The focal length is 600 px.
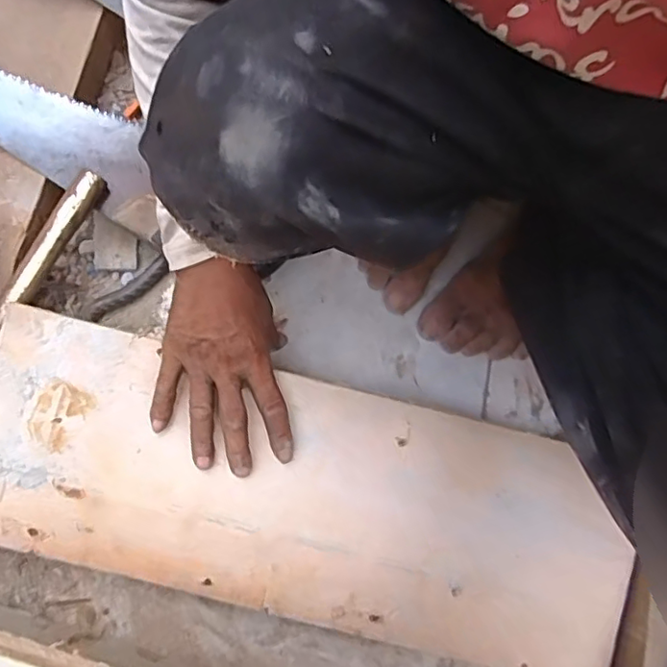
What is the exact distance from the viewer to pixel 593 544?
543 millimetres

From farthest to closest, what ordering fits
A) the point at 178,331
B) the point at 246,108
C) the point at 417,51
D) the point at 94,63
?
1. the point at 94,63
2. the point at 178,331
3. the point at 417,51
4. the point at 246,108

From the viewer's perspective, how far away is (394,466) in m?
0.521

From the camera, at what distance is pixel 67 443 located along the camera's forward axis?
1.610 ft

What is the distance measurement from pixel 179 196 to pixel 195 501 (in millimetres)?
322

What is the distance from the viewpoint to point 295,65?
0.783 feet

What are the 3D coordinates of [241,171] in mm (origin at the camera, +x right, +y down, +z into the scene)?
(-39, -67, 236)

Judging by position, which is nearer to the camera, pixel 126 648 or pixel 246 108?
pixel 246 108

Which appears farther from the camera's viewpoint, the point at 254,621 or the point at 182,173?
the point at 254,621

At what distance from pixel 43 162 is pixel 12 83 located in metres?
0.081

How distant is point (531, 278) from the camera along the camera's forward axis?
49.6 cm

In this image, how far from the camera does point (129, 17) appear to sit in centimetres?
38.4

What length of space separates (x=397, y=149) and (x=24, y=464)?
40.9 centimetres

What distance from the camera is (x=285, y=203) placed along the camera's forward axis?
0.244 metres

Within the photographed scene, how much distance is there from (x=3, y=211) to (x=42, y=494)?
0.263 meters

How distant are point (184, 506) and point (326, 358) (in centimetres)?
19.5

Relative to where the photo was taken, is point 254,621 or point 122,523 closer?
point 122,523

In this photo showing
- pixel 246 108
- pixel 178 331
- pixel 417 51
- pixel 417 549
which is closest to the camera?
pixel 246 108

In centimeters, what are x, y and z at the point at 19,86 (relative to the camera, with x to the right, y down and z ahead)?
(-30.3, -23.8, 53.1)

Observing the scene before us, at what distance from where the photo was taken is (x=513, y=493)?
21.07 inches

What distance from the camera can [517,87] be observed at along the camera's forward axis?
12.32 inches

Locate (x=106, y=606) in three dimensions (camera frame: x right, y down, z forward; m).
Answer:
(-0.212, 0.249, 0.539)

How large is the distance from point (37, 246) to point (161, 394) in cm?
18.3
